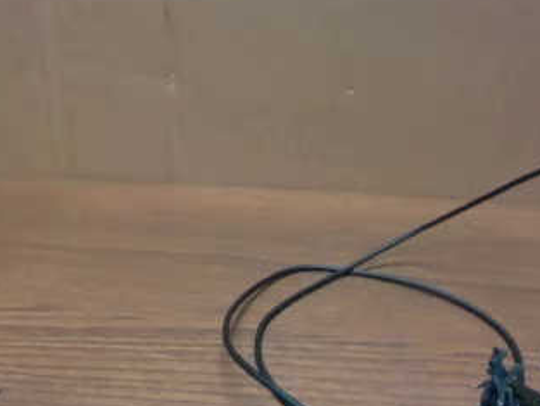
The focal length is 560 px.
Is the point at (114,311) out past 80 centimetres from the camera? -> No.
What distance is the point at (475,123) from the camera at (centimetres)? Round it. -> 60 centimetres.
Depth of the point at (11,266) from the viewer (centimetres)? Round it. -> 48 centimetres.
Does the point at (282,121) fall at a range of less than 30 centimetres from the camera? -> No.
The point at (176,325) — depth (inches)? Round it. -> 16 inches.
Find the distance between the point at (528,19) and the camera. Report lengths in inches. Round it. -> 22 inches.
